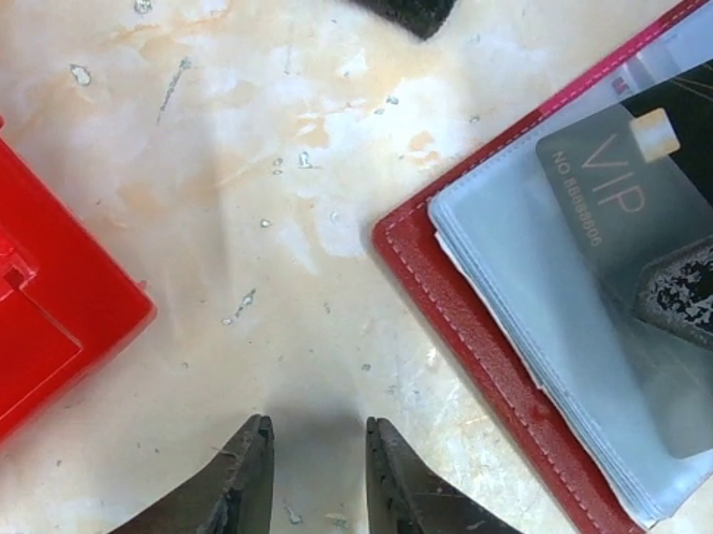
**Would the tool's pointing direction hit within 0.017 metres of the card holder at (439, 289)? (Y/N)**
N.

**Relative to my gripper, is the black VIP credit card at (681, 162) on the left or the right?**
Going by the photo, right.

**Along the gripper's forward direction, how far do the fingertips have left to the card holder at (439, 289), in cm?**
3.4 centimetres or so.

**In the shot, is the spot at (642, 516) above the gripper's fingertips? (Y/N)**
N.

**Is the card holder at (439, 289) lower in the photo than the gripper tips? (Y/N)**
N.

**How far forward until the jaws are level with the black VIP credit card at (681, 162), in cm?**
About 5.2 centimetres along the axis.

